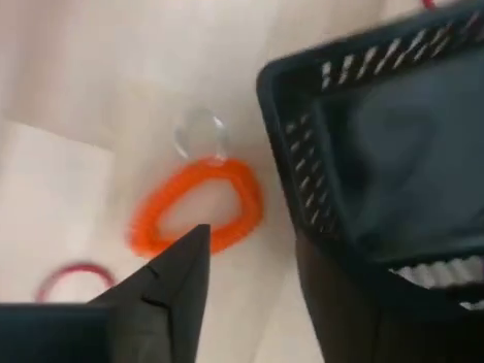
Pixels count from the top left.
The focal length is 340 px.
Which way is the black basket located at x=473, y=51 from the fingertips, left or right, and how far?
Maybe 8.7 cm right.
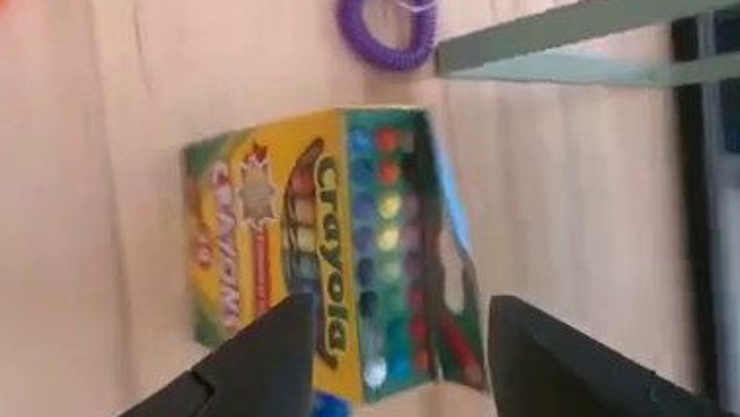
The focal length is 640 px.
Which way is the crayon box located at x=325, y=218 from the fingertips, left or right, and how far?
Maybe 1.7 cm left.
